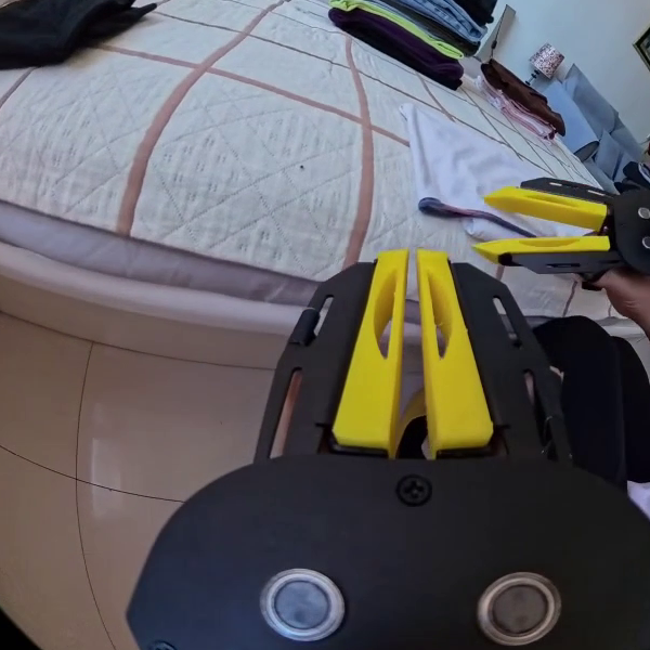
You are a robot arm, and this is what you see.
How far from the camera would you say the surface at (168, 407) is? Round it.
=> 0.68 meters
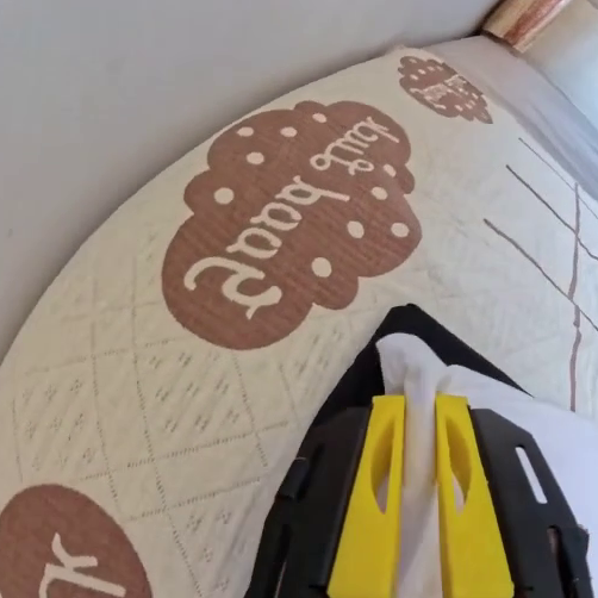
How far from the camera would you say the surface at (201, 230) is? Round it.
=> 0.28 meters
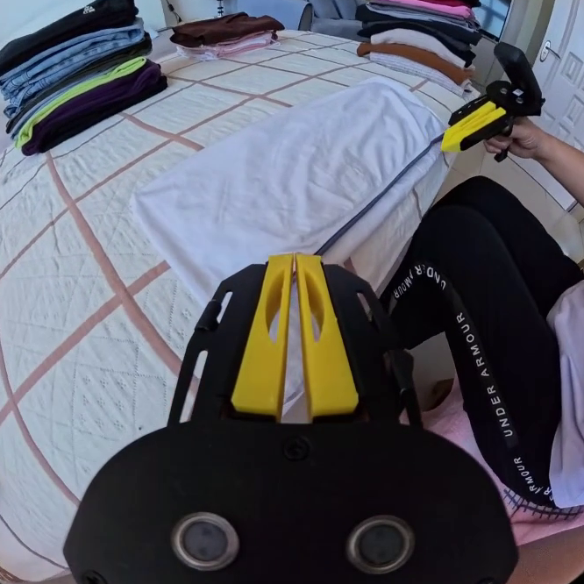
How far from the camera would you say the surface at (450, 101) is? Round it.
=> 0.47 meters
